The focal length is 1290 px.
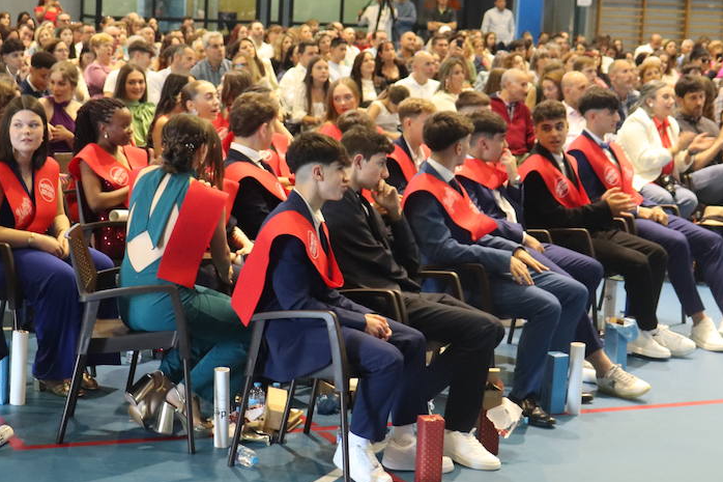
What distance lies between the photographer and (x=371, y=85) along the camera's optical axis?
951 centimetres

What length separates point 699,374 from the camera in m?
6.20

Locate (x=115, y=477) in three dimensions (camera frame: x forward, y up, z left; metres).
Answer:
(4.35, -0.80, 0.84)

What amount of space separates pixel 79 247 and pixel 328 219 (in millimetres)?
946

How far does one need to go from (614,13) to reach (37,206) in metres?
17.5

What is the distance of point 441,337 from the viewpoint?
476 centimetres

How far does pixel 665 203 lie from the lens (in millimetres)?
7495

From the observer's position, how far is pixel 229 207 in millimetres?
5203

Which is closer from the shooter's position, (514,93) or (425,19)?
(514,93)

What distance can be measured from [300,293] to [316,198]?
1.12 feet

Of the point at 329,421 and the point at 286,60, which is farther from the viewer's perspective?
the point at 286,60

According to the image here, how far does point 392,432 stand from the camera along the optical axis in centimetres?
466

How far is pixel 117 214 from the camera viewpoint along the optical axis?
5832mm

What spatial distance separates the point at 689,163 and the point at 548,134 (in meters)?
2.54

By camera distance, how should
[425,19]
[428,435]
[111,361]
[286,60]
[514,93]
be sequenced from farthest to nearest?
1. [425,19]
2. [286,60]
3. [514,93]
4. [111,361]
5. [428,435]

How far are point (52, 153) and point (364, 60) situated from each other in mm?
3205

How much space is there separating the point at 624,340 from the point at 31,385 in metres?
2.75

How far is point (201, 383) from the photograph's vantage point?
4850mm

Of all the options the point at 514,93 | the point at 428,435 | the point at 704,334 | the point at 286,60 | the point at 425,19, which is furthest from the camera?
the point at 425,19

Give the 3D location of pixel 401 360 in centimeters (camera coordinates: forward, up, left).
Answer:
(435, -40, -13)

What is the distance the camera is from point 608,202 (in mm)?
6273

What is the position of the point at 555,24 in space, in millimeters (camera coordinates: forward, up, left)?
(20318, 3366, -3004)

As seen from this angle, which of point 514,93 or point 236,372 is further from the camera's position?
point 514,93
